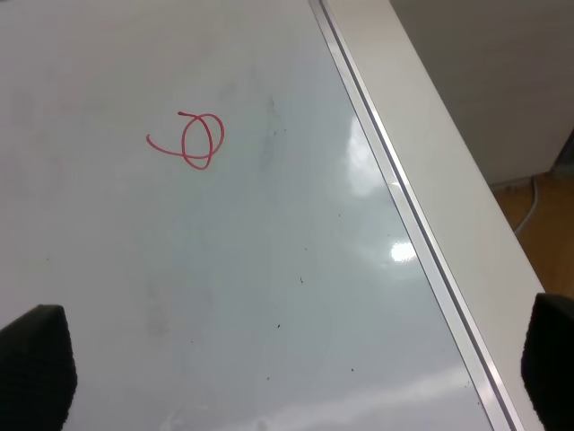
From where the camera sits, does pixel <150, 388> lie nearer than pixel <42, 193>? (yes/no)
yes
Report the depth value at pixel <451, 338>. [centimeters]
37.1 cm
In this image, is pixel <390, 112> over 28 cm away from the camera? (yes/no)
yes
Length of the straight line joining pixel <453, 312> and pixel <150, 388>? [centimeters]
21.2 cm
